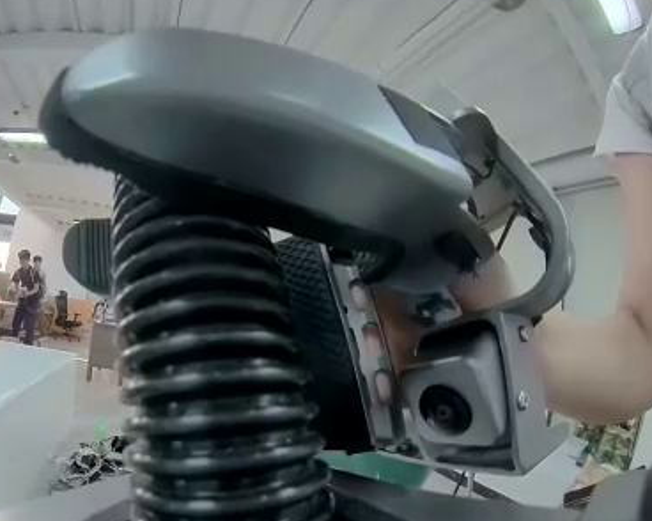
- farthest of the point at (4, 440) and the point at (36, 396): The point at (36, 396)
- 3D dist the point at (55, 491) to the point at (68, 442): 643 mm
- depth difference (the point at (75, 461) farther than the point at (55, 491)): 212 mm
